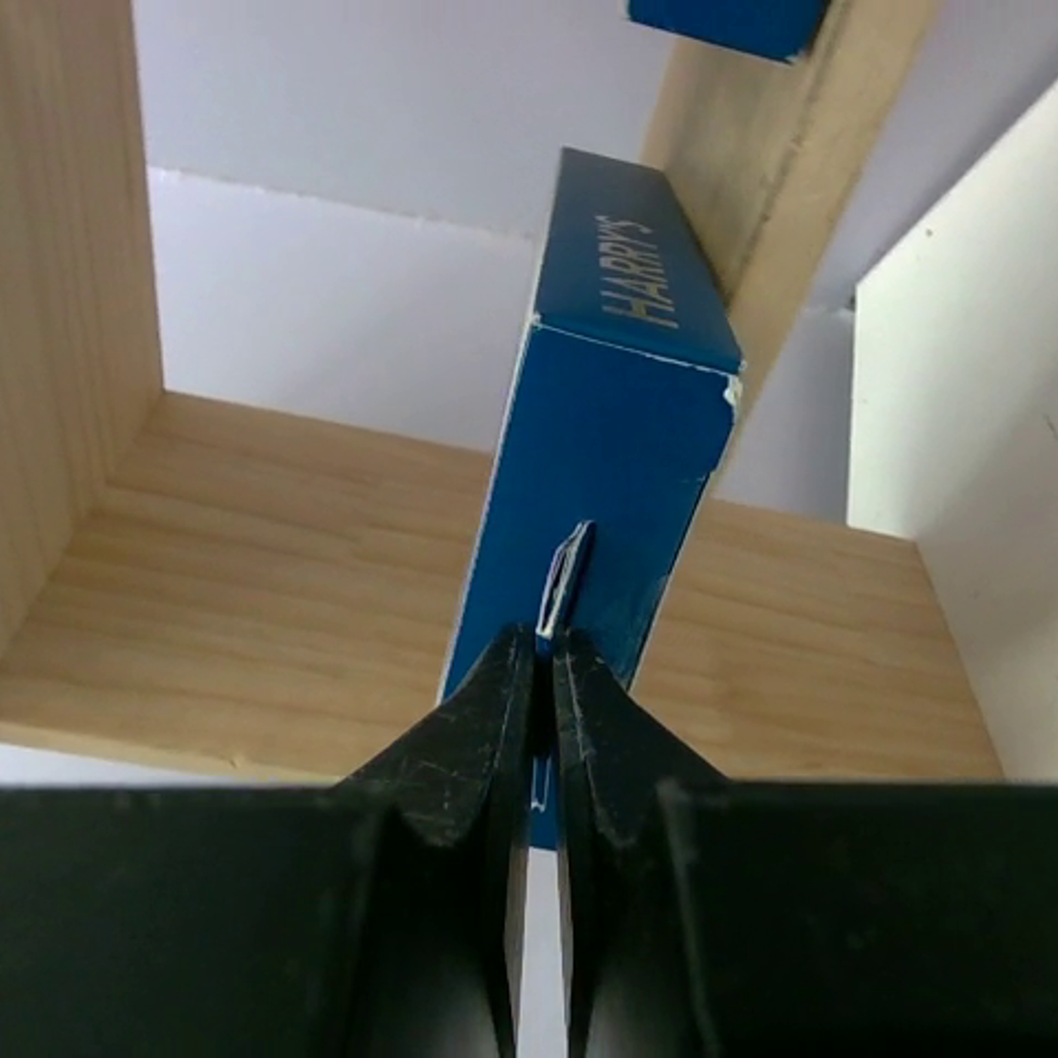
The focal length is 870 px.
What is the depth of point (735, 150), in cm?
19.6
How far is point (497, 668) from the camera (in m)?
0.119
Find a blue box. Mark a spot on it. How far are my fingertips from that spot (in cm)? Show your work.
Where the fingertips would meet: at (529, 635), depth: about 14.9 cm
Blue box: at (622, 406), depth: about 12.8 cm
Ahead = object depth - fingertip depth = 12.8 - 14.9 = -2.1 cm
Right of the fingertips: about 1.4 cm
Down from the fingertips: about -3.6 cm
Total distance = sqrt(ahead^2 + right^2 + down^2) = sqrt((-2.1)^2 + 1.4^2 + (-3.6)^2) = 4.4 cm
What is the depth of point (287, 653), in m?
0.342
